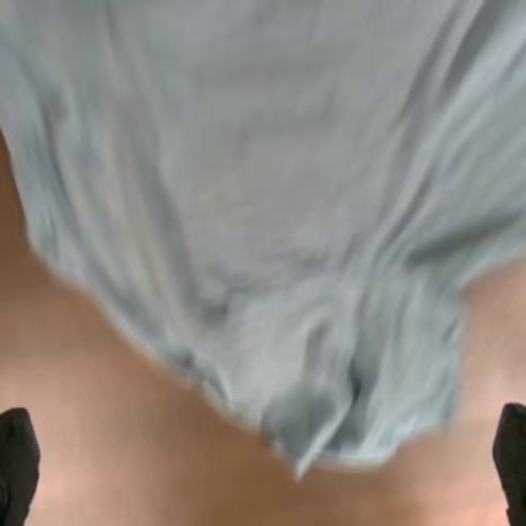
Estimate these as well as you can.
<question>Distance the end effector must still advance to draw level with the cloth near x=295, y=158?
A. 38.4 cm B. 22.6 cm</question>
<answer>B.</answer>
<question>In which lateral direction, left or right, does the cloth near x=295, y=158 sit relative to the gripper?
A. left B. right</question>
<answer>B.</answer>
